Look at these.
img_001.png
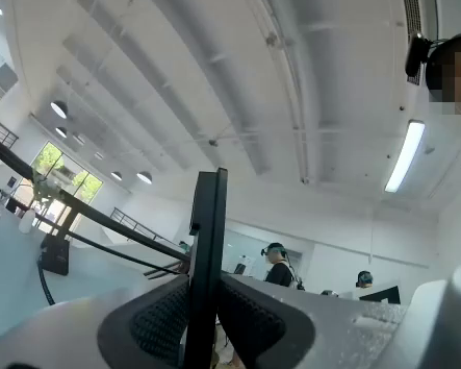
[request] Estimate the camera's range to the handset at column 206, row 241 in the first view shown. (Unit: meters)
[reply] 0.10m.
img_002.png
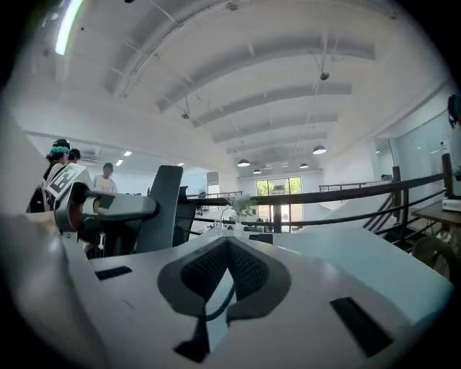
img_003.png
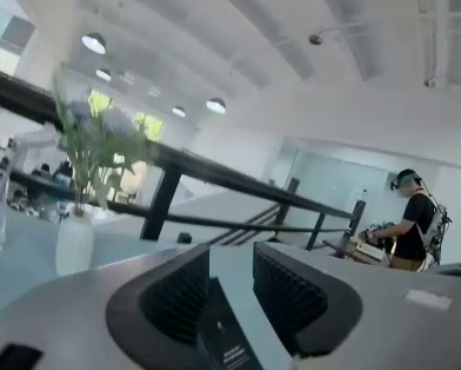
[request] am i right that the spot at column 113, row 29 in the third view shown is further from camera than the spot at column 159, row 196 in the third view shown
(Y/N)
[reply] Y.
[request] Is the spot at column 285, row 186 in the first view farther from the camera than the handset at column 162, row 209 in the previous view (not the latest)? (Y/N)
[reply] Y.
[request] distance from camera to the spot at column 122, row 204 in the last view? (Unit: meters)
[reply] 0.54m.
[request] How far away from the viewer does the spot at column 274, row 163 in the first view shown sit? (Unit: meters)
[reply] 3.58m.
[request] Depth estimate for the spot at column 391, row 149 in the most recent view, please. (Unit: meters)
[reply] 2.22m.
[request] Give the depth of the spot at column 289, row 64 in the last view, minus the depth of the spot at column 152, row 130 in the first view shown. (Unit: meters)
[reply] -1.12m.
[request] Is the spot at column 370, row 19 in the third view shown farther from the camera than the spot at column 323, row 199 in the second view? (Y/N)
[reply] Y.
